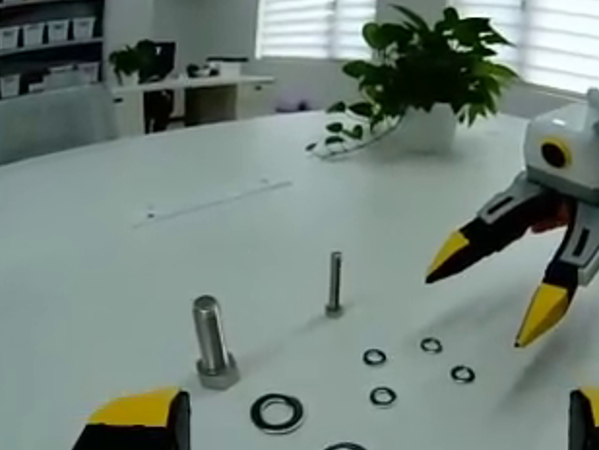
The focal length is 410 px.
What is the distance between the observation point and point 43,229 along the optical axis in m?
0.512

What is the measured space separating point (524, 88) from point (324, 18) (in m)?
1.881

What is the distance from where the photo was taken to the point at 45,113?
95.2 centimetres

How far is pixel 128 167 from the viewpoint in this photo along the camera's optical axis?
790 millimetres

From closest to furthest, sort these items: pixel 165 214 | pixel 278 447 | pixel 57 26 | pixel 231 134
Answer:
1. pixel 278 447
2. pixel 165 214
3. pixel 231 134
4. pixel 57 26

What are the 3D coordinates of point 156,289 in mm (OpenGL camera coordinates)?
(-145, -64, -392)

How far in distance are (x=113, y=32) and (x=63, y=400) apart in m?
4.780

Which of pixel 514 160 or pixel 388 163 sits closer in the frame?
pixel 388 163

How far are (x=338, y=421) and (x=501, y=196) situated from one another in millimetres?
225

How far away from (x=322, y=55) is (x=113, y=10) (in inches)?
102.01

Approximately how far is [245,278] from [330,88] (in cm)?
305.3

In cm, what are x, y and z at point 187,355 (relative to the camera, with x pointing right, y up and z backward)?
(-9.2, -10.3, -30.8)

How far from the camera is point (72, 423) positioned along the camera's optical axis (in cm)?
23.1

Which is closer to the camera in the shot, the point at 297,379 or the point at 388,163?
the point at 297,379

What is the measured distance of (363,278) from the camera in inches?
16.75

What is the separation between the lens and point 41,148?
950 mm

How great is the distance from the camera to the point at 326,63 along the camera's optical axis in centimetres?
320.5

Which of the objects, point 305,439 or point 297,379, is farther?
point 297,379

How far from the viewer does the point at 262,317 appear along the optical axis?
0.360 m

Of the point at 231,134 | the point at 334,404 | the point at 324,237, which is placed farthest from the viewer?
the point at 231,134

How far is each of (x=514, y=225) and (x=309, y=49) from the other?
11.408 feet

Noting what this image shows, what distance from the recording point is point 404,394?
271mm

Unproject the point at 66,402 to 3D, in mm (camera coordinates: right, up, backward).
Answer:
(-177, -128, -248)
